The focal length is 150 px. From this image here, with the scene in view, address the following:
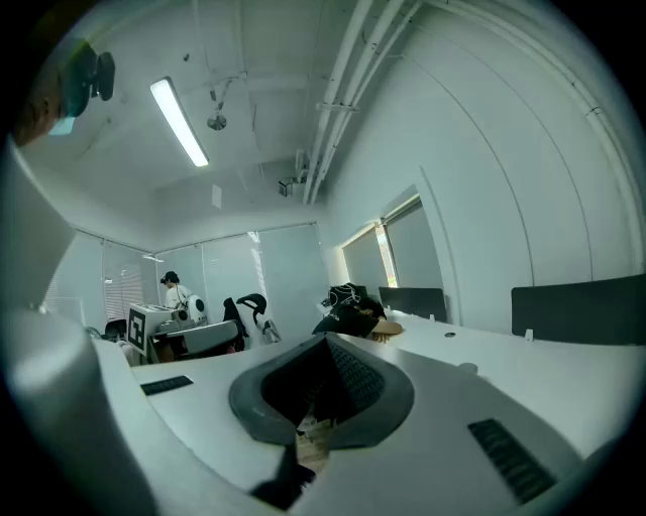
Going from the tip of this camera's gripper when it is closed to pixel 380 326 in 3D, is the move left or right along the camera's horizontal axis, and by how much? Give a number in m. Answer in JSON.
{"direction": "right", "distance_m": 0.367}

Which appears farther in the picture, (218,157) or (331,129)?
(218,157)

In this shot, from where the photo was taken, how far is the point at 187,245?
242.9 cm

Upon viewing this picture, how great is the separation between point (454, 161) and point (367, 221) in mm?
1140

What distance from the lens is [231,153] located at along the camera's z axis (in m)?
2.195

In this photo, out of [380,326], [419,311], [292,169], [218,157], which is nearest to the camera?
[380,326]

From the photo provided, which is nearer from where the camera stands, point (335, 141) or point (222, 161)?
point (335, 141)

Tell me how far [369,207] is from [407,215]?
1.451ft

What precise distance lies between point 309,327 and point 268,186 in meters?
2.955

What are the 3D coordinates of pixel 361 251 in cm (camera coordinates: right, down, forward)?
(55.2, -14.0, 232.5)

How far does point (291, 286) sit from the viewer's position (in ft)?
9.066

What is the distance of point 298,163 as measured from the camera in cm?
230.9

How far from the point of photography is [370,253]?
6.815 feet

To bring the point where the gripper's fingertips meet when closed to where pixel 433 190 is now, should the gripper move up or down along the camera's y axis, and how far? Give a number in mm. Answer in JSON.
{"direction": "up", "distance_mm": 526}

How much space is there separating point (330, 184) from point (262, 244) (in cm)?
169.3

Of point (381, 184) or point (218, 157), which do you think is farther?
point (218, 157)

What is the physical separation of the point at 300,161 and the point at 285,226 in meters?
1.225

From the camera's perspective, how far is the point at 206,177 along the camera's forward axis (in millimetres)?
2657

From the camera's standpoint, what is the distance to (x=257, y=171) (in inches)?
115.36

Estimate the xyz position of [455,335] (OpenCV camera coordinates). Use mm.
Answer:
(746, 430, 673)

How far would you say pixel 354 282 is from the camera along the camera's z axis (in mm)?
2777

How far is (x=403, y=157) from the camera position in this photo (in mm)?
1025

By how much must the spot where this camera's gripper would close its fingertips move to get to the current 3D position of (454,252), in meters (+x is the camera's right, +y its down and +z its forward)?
(0.824, -0.105, 0.700)

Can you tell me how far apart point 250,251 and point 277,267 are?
592 mm

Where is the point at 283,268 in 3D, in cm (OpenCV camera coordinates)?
(-79.9, 15.1, 278.5)

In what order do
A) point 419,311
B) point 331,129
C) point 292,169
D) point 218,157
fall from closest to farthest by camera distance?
point 419,311, point 331,129, point 218,157, point 292,169

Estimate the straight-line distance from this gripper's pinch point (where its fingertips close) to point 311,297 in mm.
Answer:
2793
